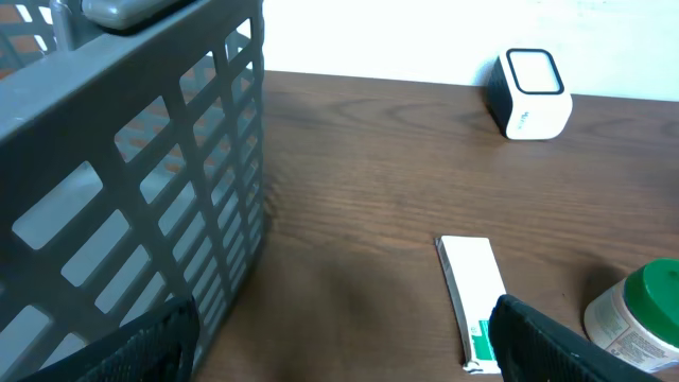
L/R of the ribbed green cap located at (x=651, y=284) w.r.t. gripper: right
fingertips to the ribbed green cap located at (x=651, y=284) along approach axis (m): 0.13
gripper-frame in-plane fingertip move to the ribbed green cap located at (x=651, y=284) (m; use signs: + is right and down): (0.23, 0.10)
